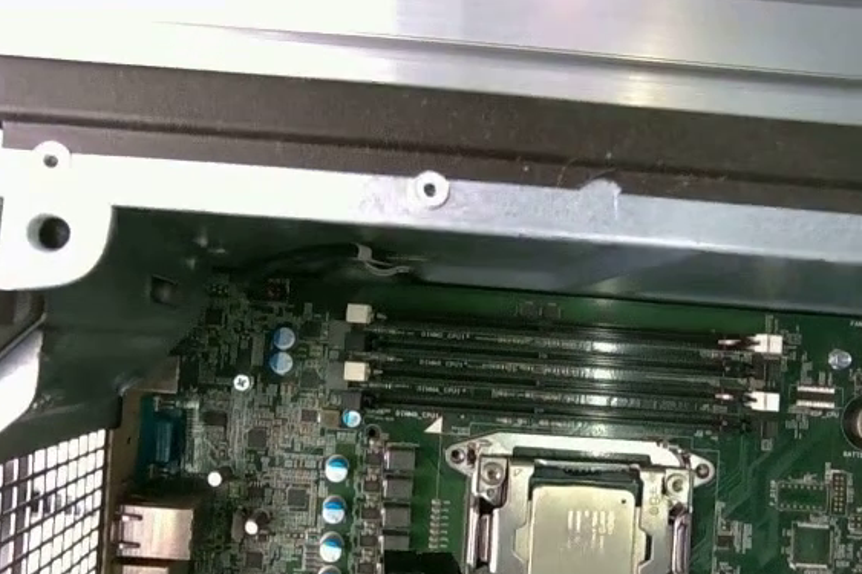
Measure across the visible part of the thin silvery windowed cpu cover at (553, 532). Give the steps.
Actual span ≈ 8.4 cm
Opposite edges: (466, 528), (690, 539)
Span in pixels = √((690 - 466)² + (539 - 528)²) = 224 px
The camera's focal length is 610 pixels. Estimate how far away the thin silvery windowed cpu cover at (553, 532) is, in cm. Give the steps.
Depth = focal length · actual span / span in pixels = 610 · 8.4 / 224 = 22.9 cm
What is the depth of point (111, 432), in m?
0.19
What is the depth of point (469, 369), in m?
0.23
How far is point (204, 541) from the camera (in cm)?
22.3
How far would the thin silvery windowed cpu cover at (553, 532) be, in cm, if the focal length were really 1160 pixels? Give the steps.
Depth = focal length · actual span / span in pixels = 1160 · 8.4 / 224 = 43.5 cm
